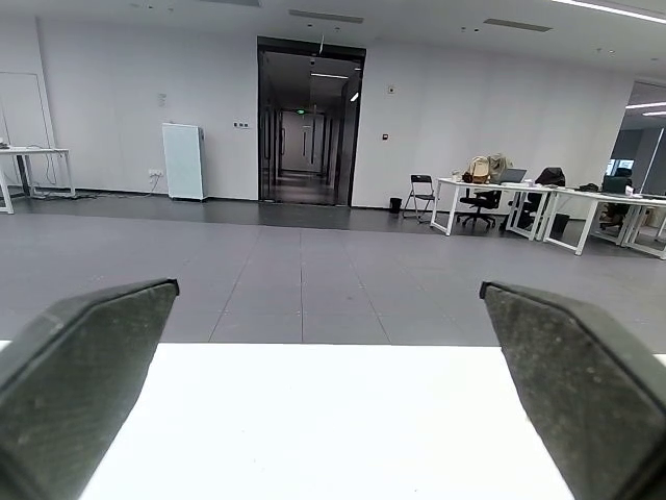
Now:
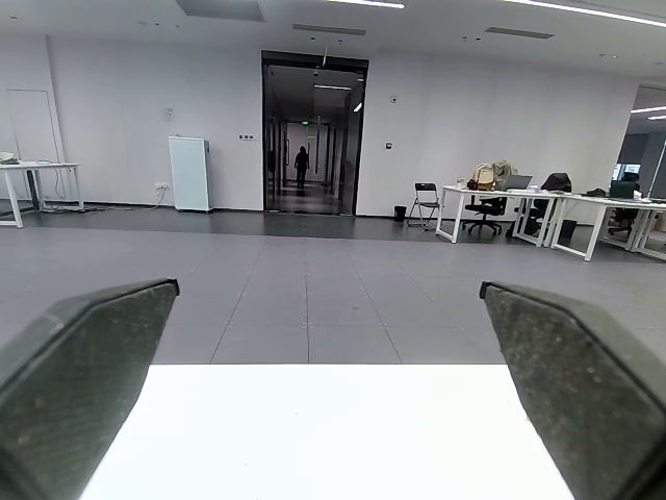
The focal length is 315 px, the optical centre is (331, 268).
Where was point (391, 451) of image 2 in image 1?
[383, 419]
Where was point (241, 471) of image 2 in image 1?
[243, 435]
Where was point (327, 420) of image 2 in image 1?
[323, 392]
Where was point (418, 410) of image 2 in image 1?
[409, 384]
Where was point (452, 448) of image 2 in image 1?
[440, 417]
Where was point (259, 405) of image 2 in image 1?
[258, 378]
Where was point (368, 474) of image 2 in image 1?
[362, 439]
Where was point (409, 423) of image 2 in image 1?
[400, 395]
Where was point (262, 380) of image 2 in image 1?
[261, 356]
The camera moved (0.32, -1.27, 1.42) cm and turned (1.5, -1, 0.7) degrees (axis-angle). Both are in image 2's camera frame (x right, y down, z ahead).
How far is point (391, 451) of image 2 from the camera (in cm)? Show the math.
In image 1: (383, 419)
Lens distortion: small
Without the rotation = (383, 419) rotated by (-1.5, 1, -0.7) degrees = (391, 429)
Shift in y = 429 - 451 = -22 px
Pixels from centre = 429 - 268 = 161 px
Depth = (focal length * move down - pixels from centre * move ahead) / shift = (315 * (-1.27) - 161 * 1.42) / (-22) = (-400.05 - 228.62) / (-22) = -628.67 / (-22) = 28.6 cm
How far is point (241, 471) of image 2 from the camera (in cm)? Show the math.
In image 1: (243, 435)
Lens distortion: small
Without the rotation = (243, 435) rotated by (-1.5, 1, -0.7) degrees = (250, 446)
Shift in y = 446 - 471 = -25 px
Pixels from centre = 446 - 268 = 178 px
Depth = (focal length * move down - pixels from centre * move ahead) / shift = (315 * (-1.27) - 178 * 1.42) / (-25) = (-400.05 - 252.76) / (-25) = -652.81 / (-25) = 26.1 cm
